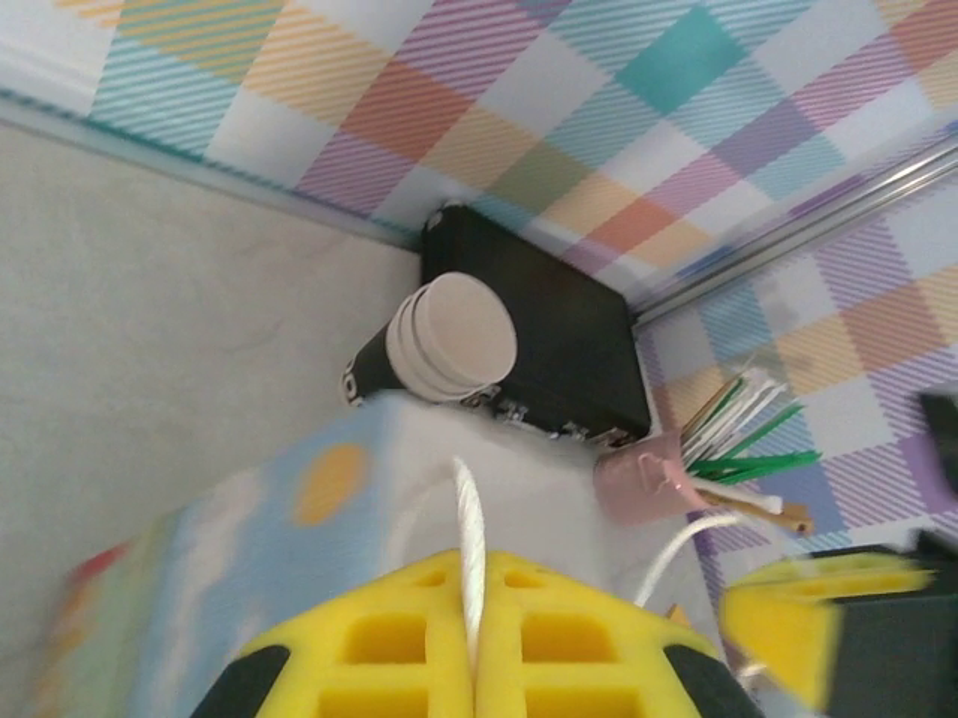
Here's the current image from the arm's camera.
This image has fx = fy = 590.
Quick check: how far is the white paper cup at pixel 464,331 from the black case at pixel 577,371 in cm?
24.3 centimeters.
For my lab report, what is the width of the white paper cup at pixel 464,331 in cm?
8.6 centimeters.
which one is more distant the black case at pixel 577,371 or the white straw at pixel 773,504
The black case.
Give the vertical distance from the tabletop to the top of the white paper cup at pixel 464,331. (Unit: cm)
14.4 centimeters.
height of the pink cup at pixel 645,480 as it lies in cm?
10.7 centimeters.
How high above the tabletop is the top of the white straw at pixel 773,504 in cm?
20.0 centimeters.
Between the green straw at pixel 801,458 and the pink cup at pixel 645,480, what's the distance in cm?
16.8 centimeters.
